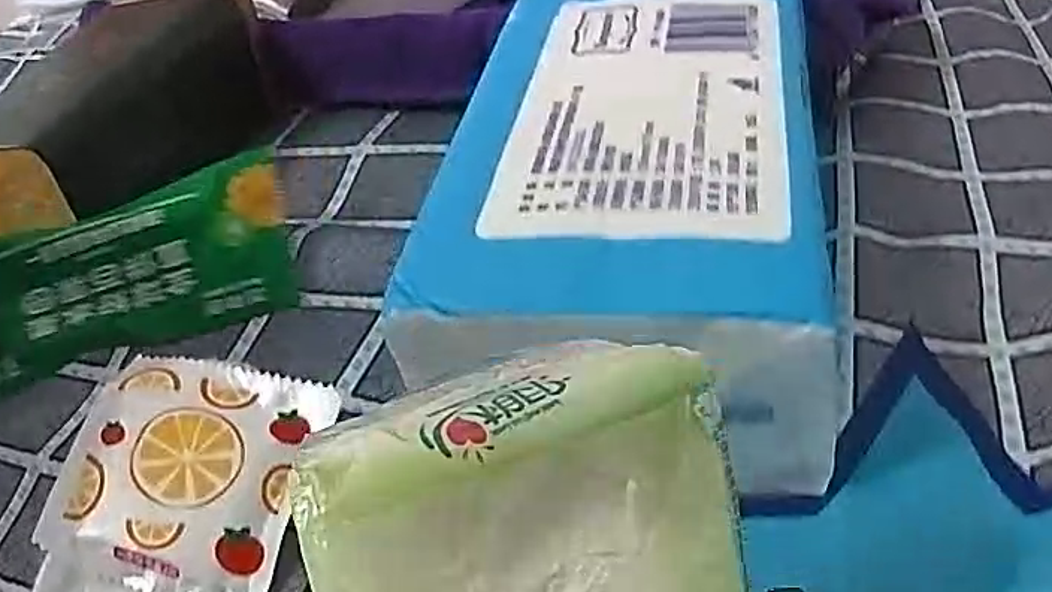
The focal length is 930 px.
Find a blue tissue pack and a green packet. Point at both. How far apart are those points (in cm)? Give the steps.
Blue tissue pack: at (623, 187), depth: about 19.1 cm
Green packet: at (183, 262), depth: about 26.1 cm
Difference across the image: about 12.7 cm
Depth difference = 26.1 - 19.1 = 7.0 cm
Straight-line distance = sqrt(difference across the image^2 + depth difference^2) = sqrt(12.7^2 + 7.0^2) = 14.5 cm
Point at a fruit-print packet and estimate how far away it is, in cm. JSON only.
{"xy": [166, 504], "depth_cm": 20.3}
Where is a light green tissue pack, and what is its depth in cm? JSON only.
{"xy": [523, 565], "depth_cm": 9.8}
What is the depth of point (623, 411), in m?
0.101
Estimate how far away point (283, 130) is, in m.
0.350
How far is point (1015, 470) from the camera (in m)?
0.190
